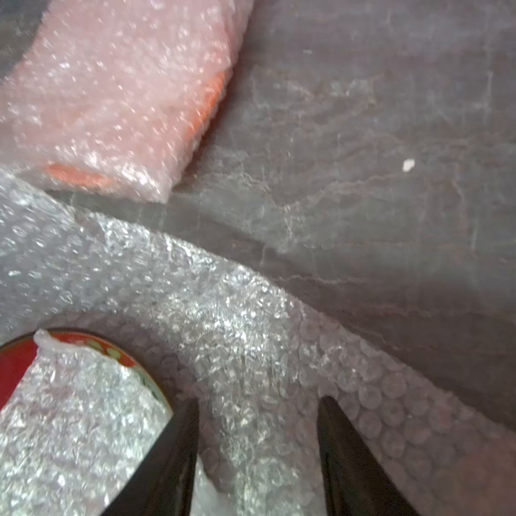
would 5 centimetres of forward travel leave the gripper short of the orange plate at x=114, y=98
Yes or no? Answer: Yes
My fingers vs the orange plate at x=114, y=98: how far apart, left to right? Answer: Close to 7.9 centimetres left.
